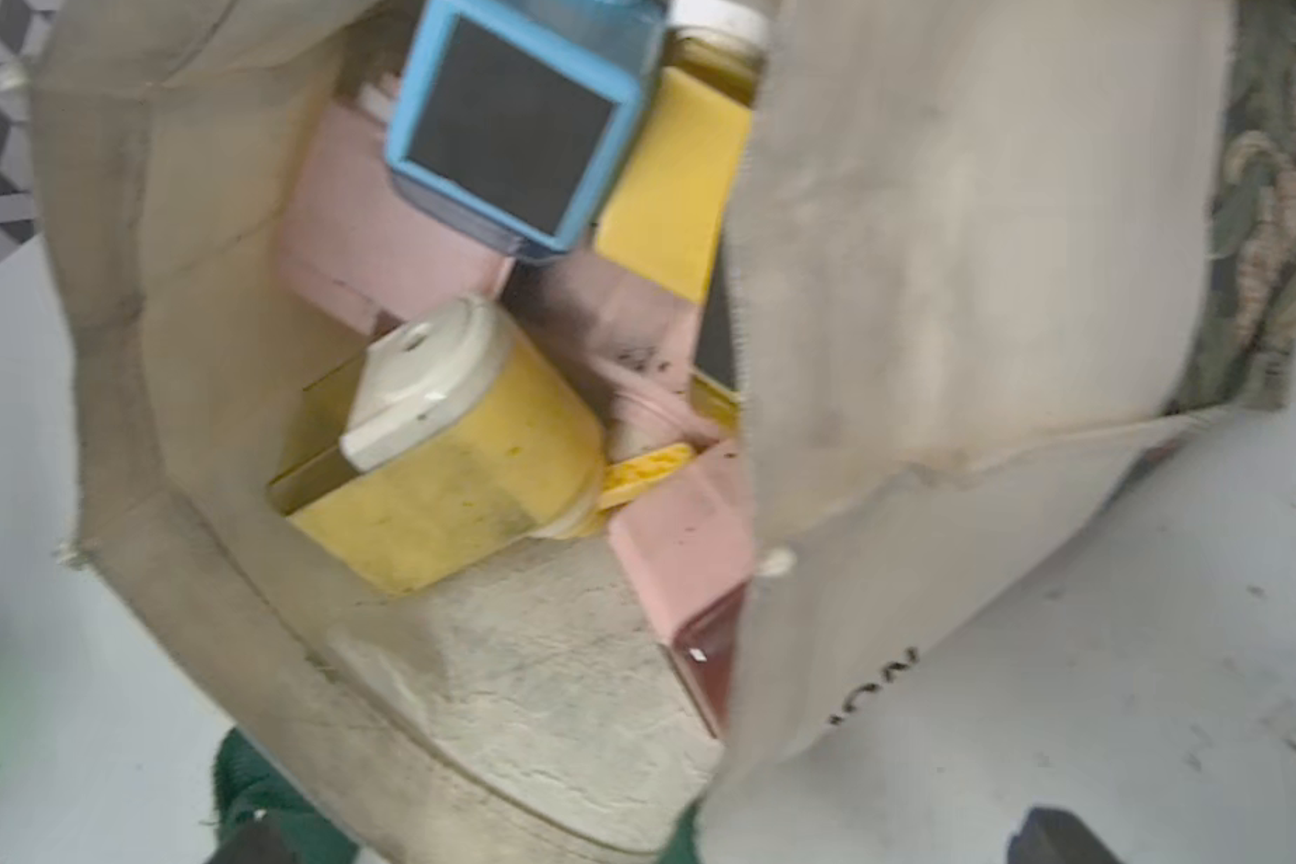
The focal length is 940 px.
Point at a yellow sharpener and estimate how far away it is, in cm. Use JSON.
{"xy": [448, 438], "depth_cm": 27.0}
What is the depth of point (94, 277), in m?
0.23
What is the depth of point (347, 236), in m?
0.30
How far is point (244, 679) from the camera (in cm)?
26.3
